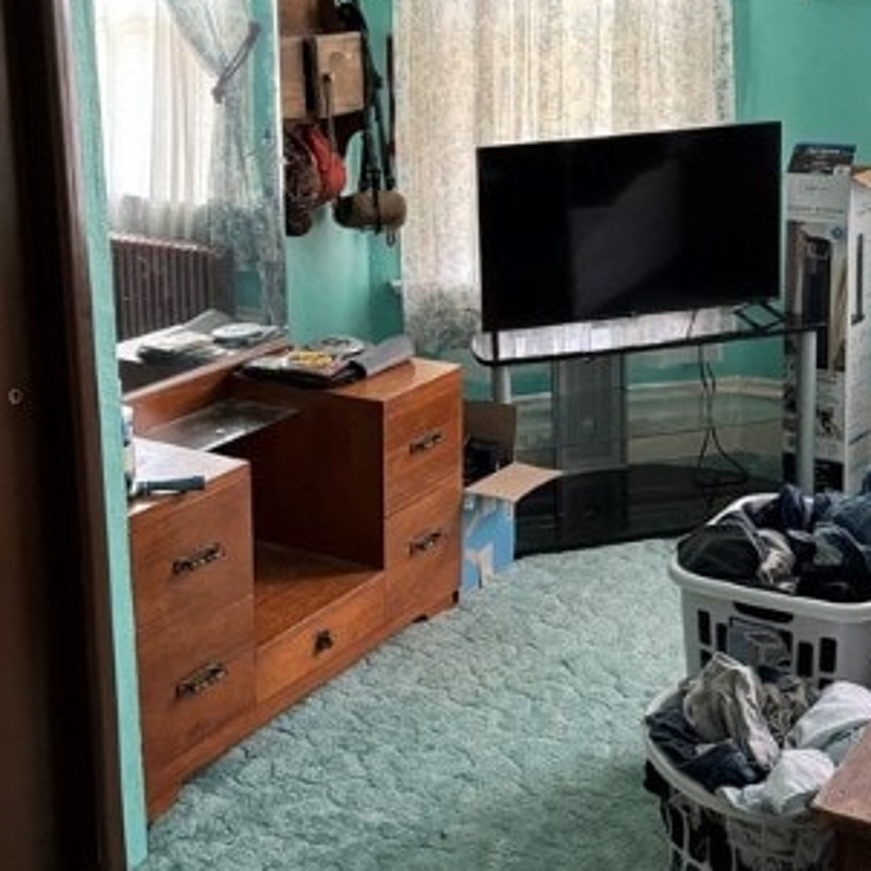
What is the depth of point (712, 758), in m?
2.422
